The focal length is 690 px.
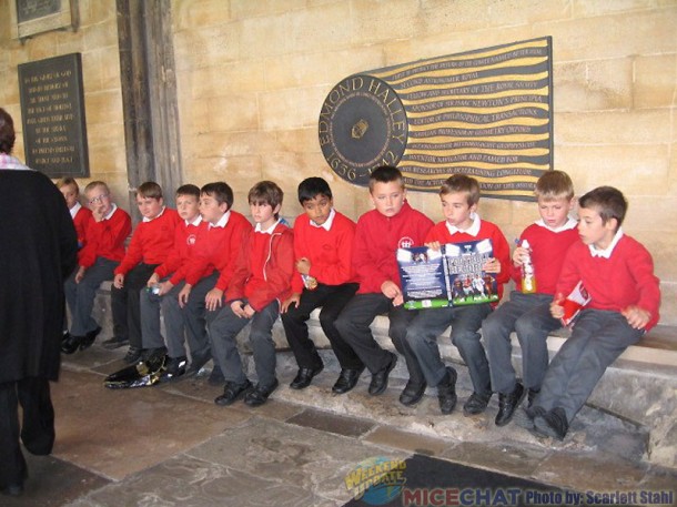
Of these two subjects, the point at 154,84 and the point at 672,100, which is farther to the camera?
the point at 154,84

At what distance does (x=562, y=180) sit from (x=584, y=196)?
268mm

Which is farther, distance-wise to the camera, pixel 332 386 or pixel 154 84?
pixel 154 84

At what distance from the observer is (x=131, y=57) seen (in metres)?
6.34

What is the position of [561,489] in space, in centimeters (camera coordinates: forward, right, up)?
(305, 99, -105)

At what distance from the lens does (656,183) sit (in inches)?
156

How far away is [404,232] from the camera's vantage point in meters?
4.38

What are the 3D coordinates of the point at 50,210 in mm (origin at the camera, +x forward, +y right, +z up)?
(3320, -1392, 209)

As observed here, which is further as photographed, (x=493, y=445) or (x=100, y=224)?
(x=100, y=224)

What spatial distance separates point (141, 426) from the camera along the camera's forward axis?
409 cm

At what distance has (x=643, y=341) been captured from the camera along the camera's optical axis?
362 cm

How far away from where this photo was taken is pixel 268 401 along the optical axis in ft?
14.5

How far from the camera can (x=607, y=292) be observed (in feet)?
11.8

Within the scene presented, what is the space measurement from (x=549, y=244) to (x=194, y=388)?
2541 mm

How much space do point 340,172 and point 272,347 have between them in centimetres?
155

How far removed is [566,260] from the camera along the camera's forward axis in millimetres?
3719

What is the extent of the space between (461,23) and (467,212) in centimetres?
136

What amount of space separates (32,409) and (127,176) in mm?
3637

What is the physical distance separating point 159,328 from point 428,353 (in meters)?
2.28

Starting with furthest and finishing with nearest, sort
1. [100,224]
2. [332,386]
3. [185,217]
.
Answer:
[100,224]
[185,217]
[332,386]

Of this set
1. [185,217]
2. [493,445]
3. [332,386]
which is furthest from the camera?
[185,217]

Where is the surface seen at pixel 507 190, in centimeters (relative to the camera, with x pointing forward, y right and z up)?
(448, 110, 41)

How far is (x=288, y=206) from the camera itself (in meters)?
5.67
